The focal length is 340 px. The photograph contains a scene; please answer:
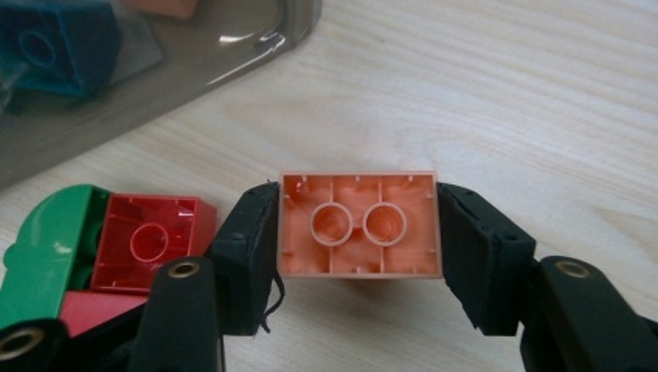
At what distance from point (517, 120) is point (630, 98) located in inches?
1.97

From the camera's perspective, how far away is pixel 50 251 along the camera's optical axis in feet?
0.333

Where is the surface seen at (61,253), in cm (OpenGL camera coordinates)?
(-8.1, -2.1, -10.1)

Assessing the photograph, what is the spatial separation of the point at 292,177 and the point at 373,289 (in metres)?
0.059

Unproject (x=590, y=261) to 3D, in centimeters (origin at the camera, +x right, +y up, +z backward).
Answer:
(9.9, -2.9, -12.6)

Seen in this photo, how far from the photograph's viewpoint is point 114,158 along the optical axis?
0.142 m

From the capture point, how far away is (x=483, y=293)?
7.1 centimetres

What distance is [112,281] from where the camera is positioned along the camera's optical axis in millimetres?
110

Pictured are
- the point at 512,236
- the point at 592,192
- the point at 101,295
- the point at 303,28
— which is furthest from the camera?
the point at 303,28

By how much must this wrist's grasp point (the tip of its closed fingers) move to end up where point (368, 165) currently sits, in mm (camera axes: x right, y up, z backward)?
(8, 15, -26)

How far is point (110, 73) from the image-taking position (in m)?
0.149

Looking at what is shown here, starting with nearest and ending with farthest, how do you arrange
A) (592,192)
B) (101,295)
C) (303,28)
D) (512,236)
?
1. (512,236)
2. (101,295)
3. (592,192)
4. (303,28)

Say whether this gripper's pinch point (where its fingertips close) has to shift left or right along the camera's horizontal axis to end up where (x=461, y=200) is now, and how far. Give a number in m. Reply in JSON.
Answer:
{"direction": "right", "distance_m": 0.025}

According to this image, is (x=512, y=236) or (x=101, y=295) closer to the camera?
(x=512, y=236)

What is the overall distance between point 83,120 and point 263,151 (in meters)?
0.080

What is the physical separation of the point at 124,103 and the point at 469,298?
0.153 meters

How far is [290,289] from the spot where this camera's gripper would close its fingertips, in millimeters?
42

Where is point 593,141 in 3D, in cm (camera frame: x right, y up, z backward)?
(11.0, 1.8, -13.8)

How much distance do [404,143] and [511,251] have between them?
80mm

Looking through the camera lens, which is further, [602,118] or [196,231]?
[602,118]

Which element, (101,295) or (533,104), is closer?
(101,295)

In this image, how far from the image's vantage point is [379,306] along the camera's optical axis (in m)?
0.124

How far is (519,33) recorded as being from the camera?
15.3cm

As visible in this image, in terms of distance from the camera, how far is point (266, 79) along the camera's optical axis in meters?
0.149

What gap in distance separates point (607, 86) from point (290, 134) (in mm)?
138

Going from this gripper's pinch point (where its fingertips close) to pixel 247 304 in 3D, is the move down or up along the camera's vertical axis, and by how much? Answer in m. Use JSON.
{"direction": "down", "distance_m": 0.018}

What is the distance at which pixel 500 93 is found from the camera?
145 millimetres
